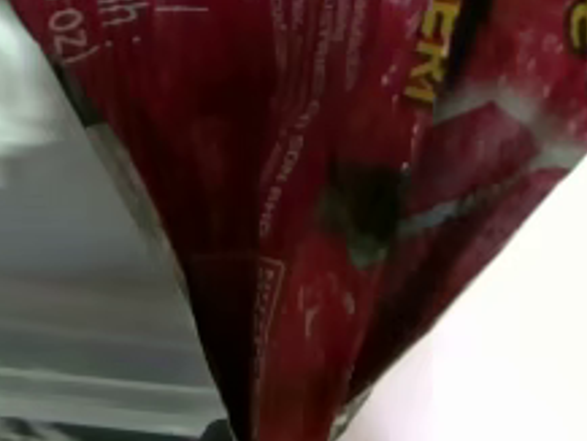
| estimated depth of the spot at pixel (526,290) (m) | 0.282 |
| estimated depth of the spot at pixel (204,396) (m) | 0.295 |
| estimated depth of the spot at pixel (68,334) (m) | 0.297 |
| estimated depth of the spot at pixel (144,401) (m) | 0.298 |
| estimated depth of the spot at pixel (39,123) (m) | 0.283 |
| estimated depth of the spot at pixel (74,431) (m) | 0.301 |
